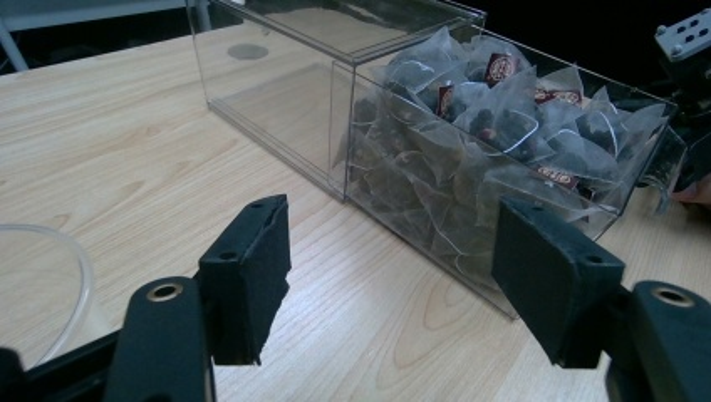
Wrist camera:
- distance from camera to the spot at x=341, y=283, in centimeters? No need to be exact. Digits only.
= 23
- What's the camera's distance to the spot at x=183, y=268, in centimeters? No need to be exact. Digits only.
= 22
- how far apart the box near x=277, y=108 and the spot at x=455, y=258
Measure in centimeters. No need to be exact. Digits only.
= 17
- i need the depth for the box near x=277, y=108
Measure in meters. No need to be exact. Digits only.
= 0.27
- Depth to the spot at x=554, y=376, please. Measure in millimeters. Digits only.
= 196
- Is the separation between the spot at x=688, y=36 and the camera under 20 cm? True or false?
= false
